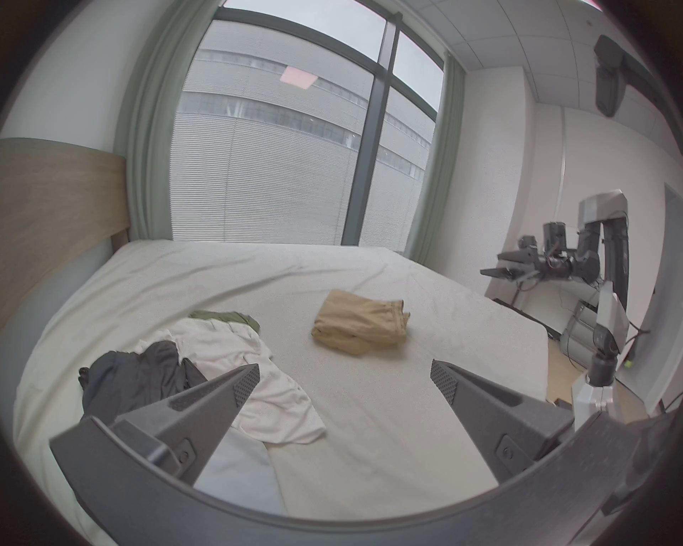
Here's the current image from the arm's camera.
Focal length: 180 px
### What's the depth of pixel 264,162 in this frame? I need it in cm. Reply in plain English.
Pixel 264,162 sits about 105.0cm away.

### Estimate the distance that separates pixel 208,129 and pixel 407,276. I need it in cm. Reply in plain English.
Estimated: 150.0cm.

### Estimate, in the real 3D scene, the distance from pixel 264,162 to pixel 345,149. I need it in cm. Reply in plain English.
66.8cm or so.

